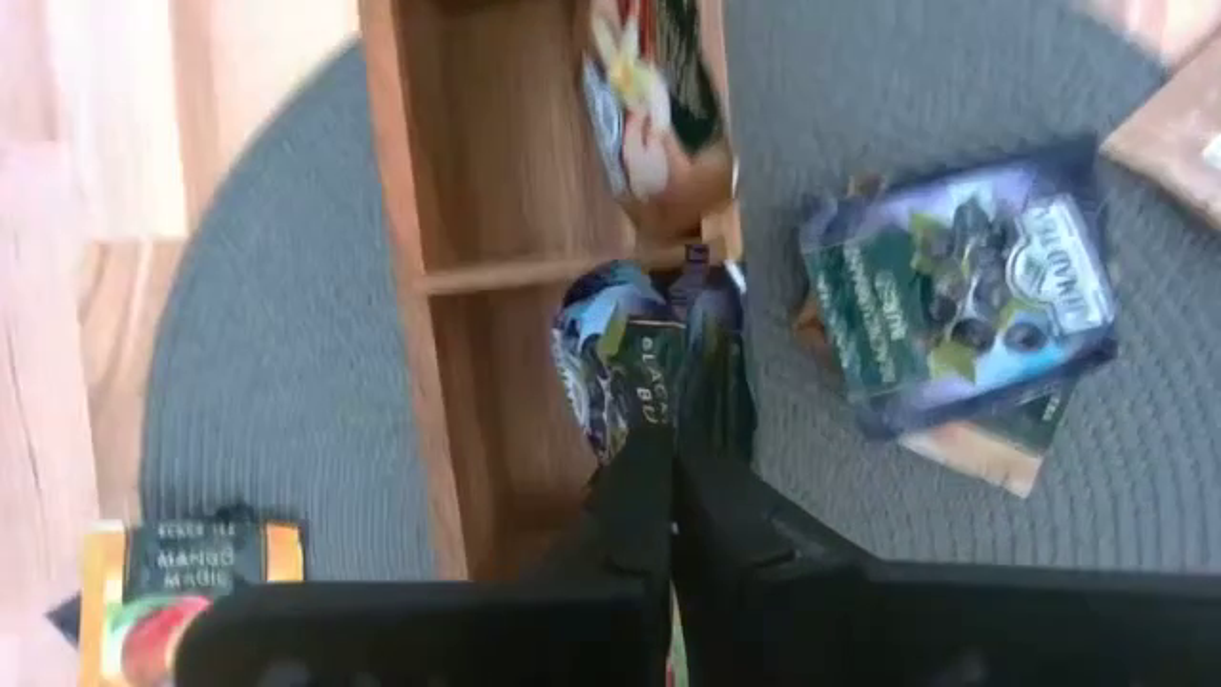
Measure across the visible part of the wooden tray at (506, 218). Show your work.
Actual size ≈ 6.4 cm
Edge pixels: (399, 294), (681, 253)
Size in pixels = sqrt((681 - 399)^2 + (294 - 253)^2) = 285 px
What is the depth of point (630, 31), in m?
0.13
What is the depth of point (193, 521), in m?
0.20
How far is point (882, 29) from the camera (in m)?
0.17
